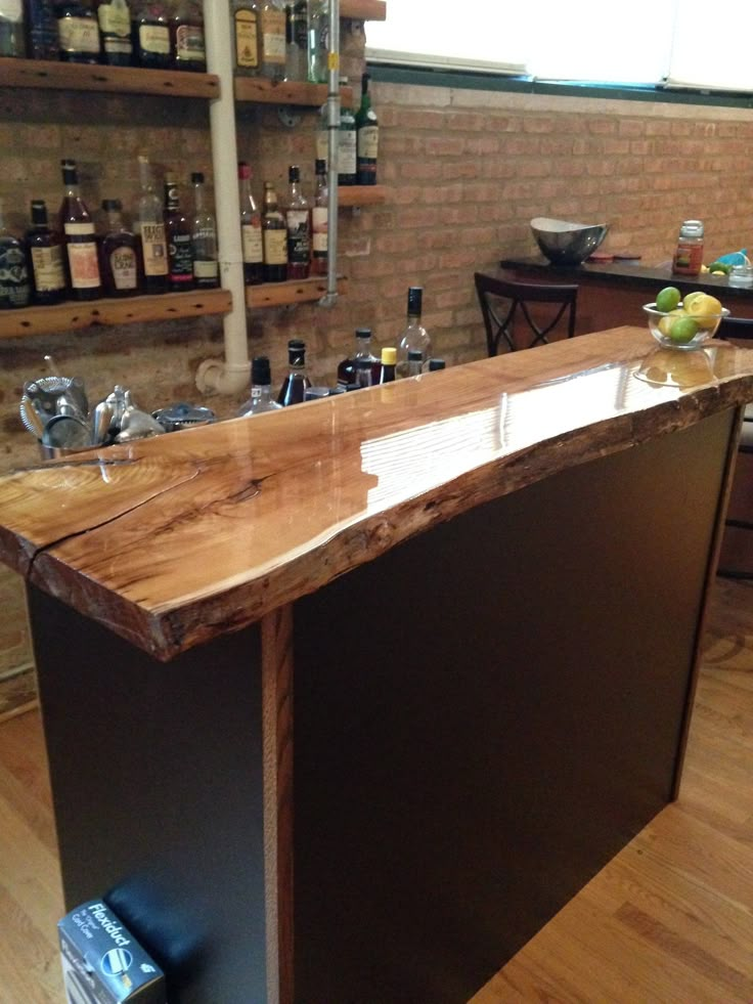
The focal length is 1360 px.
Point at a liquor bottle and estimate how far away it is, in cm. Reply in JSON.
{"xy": [151, 231], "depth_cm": 347.7}
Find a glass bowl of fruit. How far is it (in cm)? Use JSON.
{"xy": [683, 318], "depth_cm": 298.1}
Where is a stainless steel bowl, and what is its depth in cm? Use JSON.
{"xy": [567, 239], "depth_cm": 472.2}
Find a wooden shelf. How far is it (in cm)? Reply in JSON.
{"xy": [285, 92], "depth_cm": 364.9}
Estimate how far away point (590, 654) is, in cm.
279.2
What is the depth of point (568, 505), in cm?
260.1
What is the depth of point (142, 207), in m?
3.52
